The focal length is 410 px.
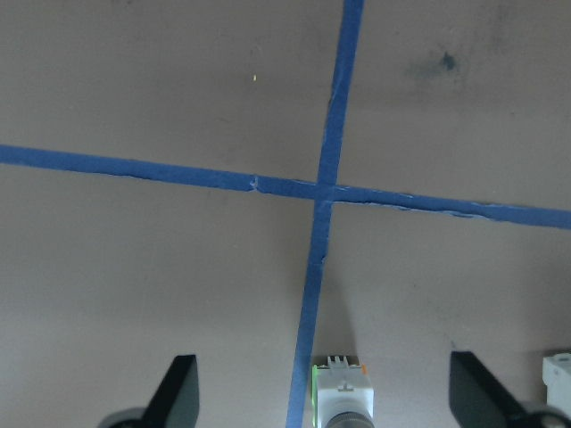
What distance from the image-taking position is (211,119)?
23.1 cm

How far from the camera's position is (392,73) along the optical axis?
22.9 centimetres

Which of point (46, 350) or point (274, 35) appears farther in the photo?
point (46, 350)

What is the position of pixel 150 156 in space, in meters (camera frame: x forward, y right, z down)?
(0.233, -0.079, -0.031)

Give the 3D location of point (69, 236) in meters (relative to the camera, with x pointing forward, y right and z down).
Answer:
(0.240, -0.129, 0.015)

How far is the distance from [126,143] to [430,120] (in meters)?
0.172

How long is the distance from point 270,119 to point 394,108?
0.229 ft

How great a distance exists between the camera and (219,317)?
24.9 centimetres

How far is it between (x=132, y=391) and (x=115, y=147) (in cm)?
15.0

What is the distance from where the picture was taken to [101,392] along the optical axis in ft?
0.837

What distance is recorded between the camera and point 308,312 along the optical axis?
0.819 feet

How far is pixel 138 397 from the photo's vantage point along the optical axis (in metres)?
0.256

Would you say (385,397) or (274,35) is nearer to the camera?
(274,35)

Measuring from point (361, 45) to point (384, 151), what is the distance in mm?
59

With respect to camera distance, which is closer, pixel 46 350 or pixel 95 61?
pixel 95 61

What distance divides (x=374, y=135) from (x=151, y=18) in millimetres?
138

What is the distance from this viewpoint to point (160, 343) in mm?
251

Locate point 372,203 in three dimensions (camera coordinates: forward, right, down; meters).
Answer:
(0.240, 0.048, -0.005)

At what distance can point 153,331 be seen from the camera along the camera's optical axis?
250 millimetres

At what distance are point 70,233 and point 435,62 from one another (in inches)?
9.03

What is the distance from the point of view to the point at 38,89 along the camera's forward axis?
22.7 cm
